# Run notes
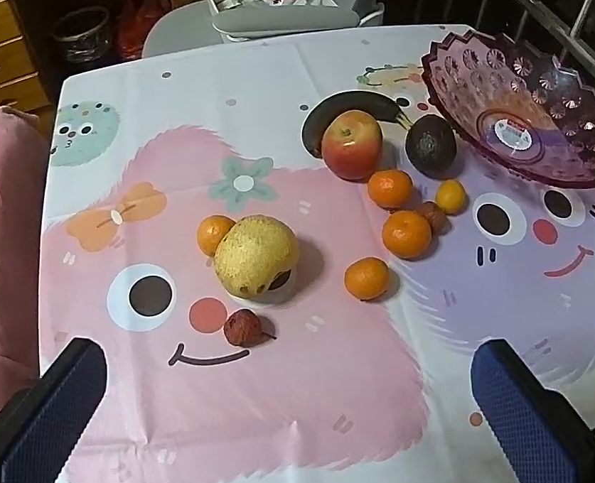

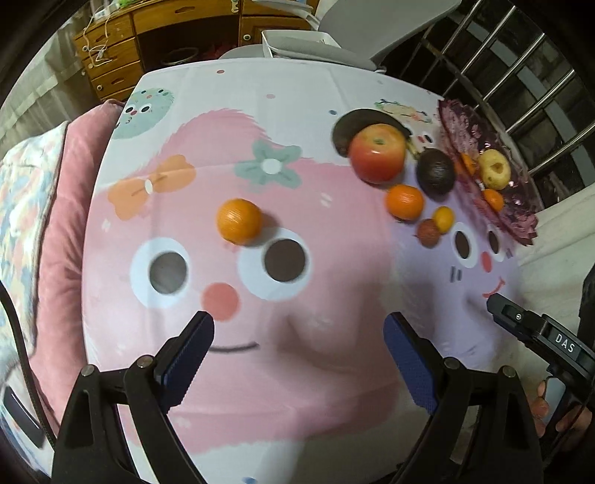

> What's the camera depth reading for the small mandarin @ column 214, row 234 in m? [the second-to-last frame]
0.379m.
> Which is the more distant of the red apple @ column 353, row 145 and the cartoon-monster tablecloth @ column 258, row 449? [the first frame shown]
The red apple.
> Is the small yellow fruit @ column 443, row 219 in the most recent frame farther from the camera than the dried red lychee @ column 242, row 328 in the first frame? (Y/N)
N.
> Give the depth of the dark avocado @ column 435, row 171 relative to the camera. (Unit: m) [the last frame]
0.224m.
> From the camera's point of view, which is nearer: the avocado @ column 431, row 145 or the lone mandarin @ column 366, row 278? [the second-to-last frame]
The lone mandarin.
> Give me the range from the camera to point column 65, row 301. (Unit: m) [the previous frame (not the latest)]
0.376m.
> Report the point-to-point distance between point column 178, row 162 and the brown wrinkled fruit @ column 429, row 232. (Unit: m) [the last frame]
0.288m.
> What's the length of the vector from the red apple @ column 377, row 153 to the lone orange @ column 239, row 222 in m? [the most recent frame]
0.151m.
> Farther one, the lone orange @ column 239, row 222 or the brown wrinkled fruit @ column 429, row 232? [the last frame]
The brown wrinkled fruit.
